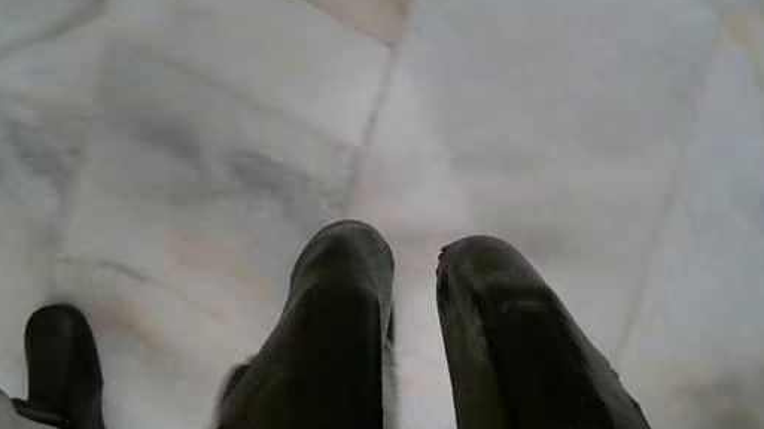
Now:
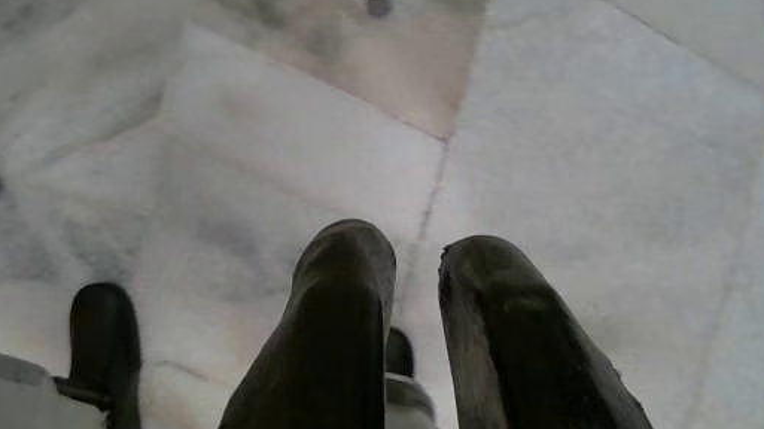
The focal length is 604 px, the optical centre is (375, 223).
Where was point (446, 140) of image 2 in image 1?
[393, 46]
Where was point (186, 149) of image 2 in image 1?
[131, 50]
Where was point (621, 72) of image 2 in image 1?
out of view
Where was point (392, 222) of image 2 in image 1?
[337, 127]
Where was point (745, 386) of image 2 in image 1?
[683, 296]
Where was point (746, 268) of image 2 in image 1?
[690, 180]
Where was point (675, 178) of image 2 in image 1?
[622, 88]
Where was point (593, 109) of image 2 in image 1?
[542, 17]
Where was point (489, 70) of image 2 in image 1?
out of view
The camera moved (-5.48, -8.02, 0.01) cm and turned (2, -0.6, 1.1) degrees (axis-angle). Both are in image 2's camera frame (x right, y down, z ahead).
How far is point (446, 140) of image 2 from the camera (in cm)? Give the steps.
Match in image 1: (393, 46)
Lens distortion: small
Corrected for the turn = (393, 46) rotated by (-2, 0.6, -1.1) degrees = (396, 68)
Disparity in y = 68 − 140 = -72 px
Pixels from centre = 68 − 223 = -155 px
Depth = (focal length × move down − pixels from centre × move ahead) / disparity = (604 × (-8.02) − (-155) × 0.01) / (-72) = (-4844.08 − (-1.55)) / (-72) = -4842.53 / (-72) = 67.3 cm
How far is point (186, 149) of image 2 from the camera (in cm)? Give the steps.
Match in image 1: (131, 50)
Lens distortion: small
Corrected for the turn = (131, 50) rotated by (-2, 0.6, -1.1) degrees = (137, 78)
Disparity in y = 78 − 149 = -71 px
Pixels from centre = 78 − 223 = -145 px
Depth = (focal length × move down − pixels from centre × move ahead) / disparity = (604 × (-8.02) − (-145) × 0.01) / (-71) = (-4844.08 − (-1.45)) / (-71) = -4842.63 / (-71) = 68.2 cm
